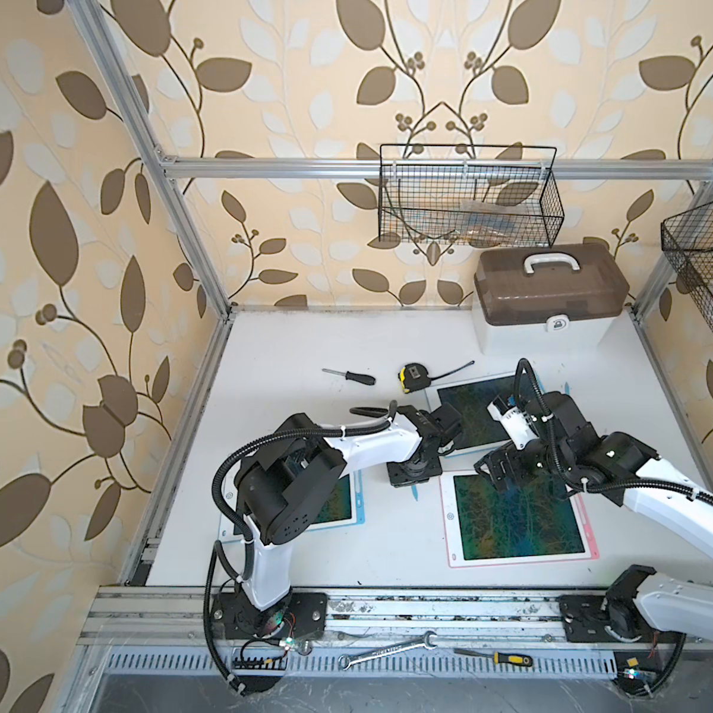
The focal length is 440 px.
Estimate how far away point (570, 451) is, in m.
0.59
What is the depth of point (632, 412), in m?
1.02
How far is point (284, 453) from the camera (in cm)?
51.4
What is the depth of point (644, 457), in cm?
54.8
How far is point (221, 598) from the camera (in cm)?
75.7
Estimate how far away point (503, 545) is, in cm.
83.2
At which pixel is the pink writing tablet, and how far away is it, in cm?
(531, 520), 86.5 cm
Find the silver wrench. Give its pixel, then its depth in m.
(346, 661), 0.721 m
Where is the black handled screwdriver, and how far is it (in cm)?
(368, 380), 106.1 cm
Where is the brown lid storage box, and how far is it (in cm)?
(527, 305), 109.2 cm
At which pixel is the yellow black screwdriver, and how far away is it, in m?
(511, 658), 0.715 m
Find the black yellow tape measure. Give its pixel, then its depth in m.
(413, 376), 1.048 m
